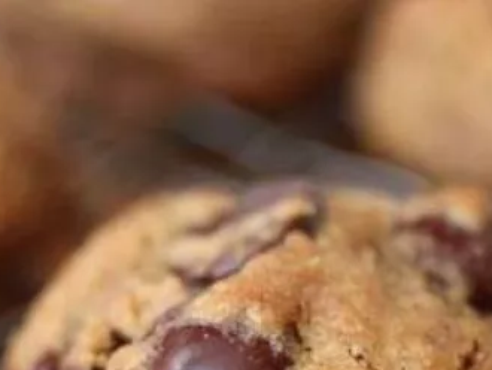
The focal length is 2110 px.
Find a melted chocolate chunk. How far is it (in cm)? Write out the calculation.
Location: (257, 240)
Edge pixels: (188, 282), (313, 187)
Apparent size = √((313 - 188)² + (282 - 187)²) = 157 px
Real size ≈ 1.3 cm
Depth = focal length · real size / apparent size = 2110 · 1.3 / 157 = 17.5 cm
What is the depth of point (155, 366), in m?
0.158
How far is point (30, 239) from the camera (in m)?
0.195
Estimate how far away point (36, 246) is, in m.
0.197
